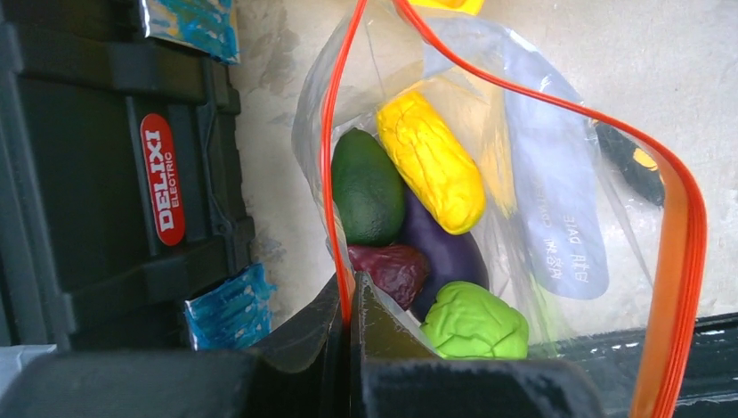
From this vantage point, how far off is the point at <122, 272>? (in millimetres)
204

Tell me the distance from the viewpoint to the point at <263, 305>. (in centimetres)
30.4

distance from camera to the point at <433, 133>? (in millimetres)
285

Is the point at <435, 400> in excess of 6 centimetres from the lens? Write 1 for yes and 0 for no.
0

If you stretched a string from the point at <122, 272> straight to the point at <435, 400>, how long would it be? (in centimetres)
22.2

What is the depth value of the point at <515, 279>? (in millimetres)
362

